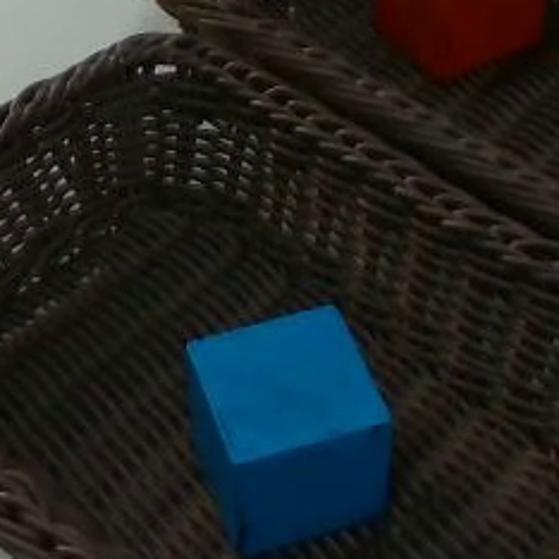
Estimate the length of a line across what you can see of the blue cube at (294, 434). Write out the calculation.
Actual span ~ 7.0 cm
Edge pixels: (257, 323), (328, 536)
Span in pixels = sqrt((328 - 257)**2 + (536 - 323)**2) = 225 px
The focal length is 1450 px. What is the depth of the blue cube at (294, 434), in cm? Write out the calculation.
Depth = focal length * actual span / span in pixels = 1450 * 7.0 / 225 = 45.1 cm
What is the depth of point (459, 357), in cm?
48.8
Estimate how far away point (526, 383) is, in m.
0.471
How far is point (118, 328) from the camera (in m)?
0.521
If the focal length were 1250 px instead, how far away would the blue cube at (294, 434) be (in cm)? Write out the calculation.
Depth = focal length * actual span / span in pixels = 1250 * 7.0 / 225 = 38.9 cm
